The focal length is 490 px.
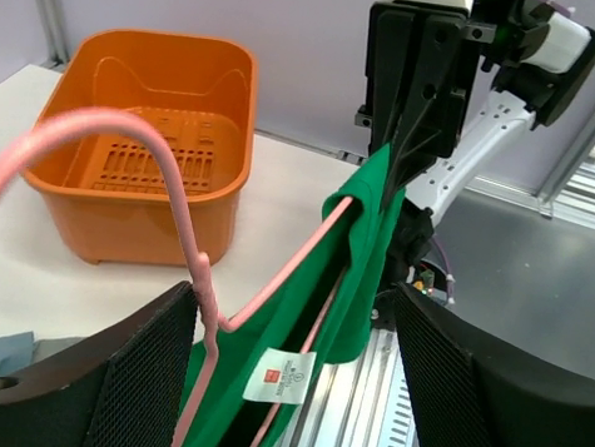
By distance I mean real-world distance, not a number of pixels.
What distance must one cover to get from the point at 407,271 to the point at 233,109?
1.386 ft

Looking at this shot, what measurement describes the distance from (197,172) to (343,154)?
0.296m

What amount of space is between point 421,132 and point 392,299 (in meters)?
0.380

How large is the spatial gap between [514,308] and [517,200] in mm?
245

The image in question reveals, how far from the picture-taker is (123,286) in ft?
2.186

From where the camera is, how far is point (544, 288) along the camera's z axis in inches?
29.91

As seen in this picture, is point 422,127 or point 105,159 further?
point 105,159

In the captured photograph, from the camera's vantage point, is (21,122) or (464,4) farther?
(21,122)

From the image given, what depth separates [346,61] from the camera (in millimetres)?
856

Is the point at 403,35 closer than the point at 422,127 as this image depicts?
Yes

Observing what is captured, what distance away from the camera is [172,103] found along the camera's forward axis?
886 millimetres

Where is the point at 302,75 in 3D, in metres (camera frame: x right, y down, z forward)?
(0.009, -0.272, 0.903)

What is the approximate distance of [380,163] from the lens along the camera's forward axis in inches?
11.50

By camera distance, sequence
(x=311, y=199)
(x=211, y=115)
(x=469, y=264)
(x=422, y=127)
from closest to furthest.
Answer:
(x=422, y=127) → (x=469, y=264) → (x=311, y=199) → (x=211, y=115)

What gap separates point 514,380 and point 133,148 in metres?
0.826

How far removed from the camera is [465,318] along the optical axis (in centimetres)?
70.3

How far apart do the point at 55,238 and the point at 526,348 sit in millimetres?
691

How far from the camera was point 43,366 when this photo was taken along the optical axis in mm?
83

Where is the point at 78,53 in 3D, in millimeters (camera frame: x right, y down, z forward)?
(-332, -258, 741)

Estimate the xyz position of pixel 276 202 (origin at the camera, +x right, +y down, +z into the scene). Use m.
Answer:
(-0.035, -0.035, 0.810)

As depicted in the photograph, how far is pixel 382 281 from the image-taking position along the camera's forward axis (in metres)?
0.678

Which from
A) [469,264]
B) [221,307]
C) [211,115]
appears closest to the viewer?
[221,307]

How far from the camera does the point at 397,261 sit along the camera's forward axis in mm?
653
